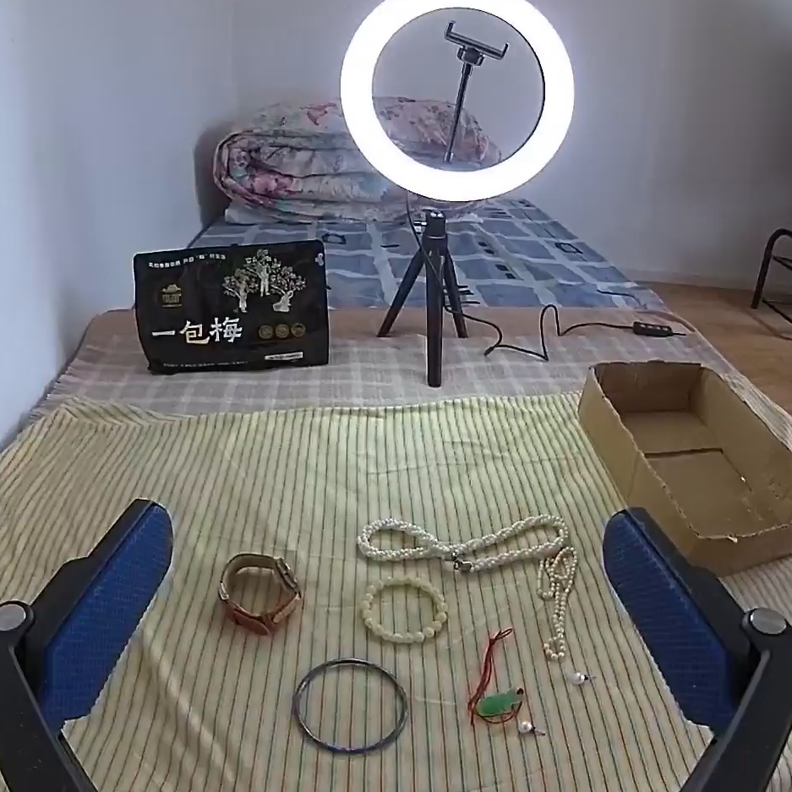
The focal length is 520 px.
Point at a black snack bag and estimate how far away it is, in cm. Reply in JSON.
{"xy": [220, 308], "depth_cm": 59.5}
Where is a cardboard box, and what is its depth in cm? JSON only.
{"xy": [685, 450], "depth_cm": 48.4}
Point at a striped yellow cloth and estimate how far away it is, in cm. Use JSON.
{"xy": [192, 743], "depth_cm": 23.3}
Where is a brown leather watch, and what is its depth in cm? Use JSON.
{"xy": [276, 617], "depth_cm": 31.6}
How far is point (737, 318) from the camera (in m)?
1.685
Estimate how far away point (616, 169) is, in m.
1.745
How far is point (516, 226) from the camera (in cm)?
138.6
